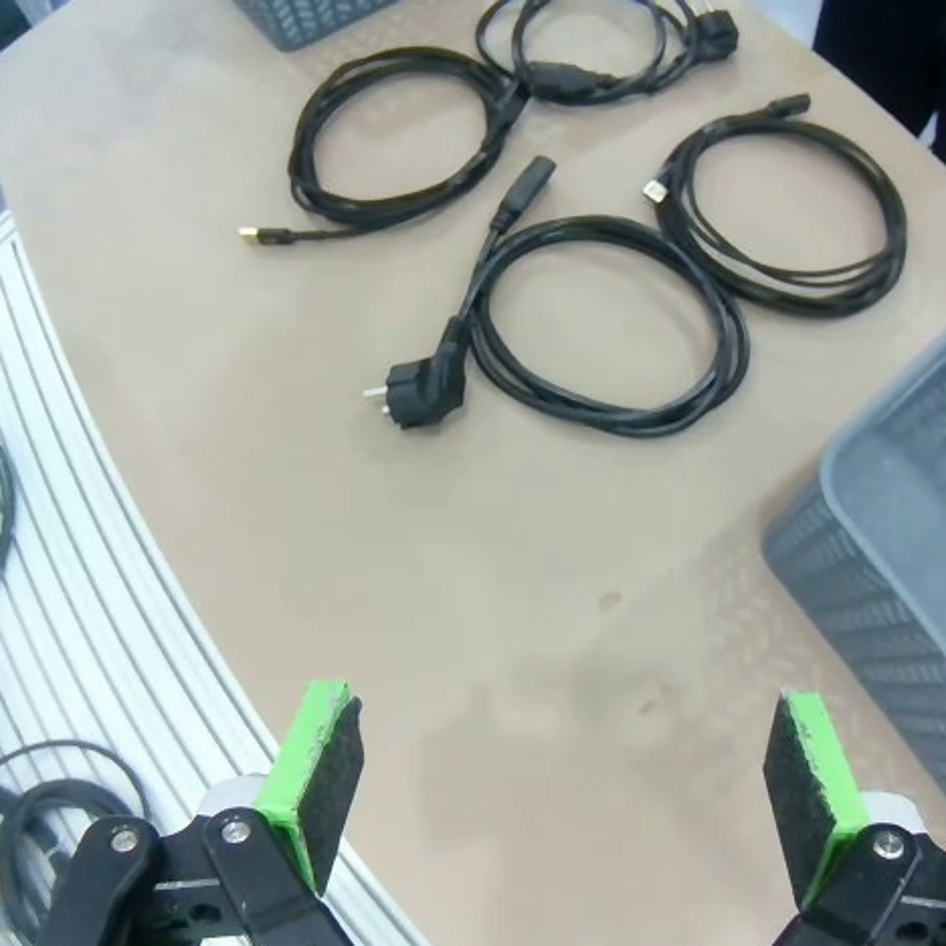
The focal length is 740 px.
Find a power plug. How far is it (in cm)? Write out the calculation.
Location: (427, 385)
Edges: (388, 417), (466, 355)
Size in the image = √((466 - 388)² + (417 - 355)²) = 100 px
Real size ≈ 5.3 cm
Depth = focal length · real size / size in the image = 740 · 5.3 / 100 = 39.2 cm
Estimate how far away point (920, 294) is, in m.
0.43
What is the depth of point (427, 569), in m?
0.39
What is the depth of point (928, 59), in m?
0.63
